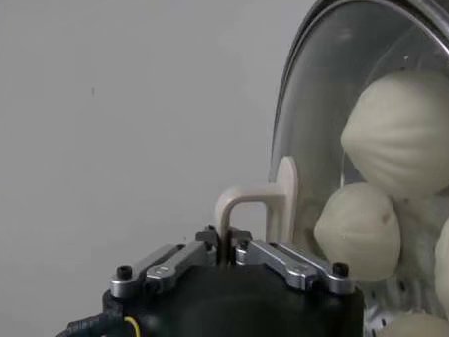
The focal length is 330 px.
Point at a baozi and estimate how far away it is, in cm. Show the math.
Location: (405, 137)
Endpoints: (405, 71), (405, 197)
Apparent size = 197 - 71 = 126 px
Real size ≈ 7.4 cm
Distance from the camera = focal length × real size / apparent size = 330 × 7.4 / 126 = 19.4 cm
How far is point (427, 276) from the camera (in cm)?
21.0
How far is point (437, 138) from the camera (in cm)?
16.9
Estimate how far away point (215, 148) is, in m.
0.494
